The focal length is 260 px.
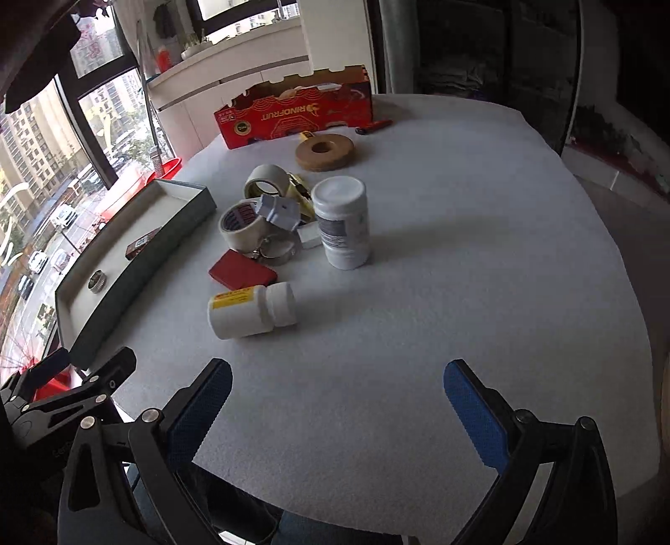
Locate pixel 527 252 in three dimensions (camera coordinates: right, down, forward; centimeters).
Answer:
(18.5, -3.3, 20.1)

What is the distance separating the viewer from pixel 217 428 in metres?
0.152

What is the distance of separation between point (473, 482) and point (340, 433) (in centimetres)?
9.5

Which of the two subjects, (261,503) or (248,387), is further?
(248,387)

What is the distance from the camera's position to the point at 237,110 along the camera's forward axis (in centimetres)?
36.4

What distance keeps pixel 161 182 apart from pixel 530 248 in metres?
0.540

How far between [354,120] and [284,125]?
127mm

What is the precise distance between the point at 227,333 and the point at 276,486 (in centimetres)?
11.0

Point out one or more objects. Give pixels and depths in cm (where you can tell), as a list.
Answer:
- wooden ring (325,151)
- upright white bottle (344,222): 17.3 cm
- dark red card box (143,242)
- metal hose clamp (97,280)
- red cardboard fruit box (293,113): 37.7 cm
- lighter (375,124): 37.5 cm

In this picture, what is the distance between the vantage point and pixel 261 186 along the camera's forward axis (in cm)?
31.8

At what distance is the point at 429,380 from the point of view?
0.156 m

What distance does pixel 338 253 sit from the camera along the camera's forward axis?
0.201m

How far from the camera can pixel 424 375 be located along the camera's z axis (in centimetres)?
15.9

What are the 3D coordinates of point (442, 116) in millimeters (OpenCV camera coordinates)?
(208, -338, 401)

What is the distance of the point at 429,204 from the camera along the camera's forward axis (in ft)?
0.825

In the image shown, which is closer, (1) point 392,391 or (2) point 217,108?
(1) point 392,391

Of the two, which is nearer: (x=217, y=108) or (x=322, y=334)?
(x=322, y=334)

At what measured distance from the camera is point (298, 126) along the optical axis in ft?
1.313
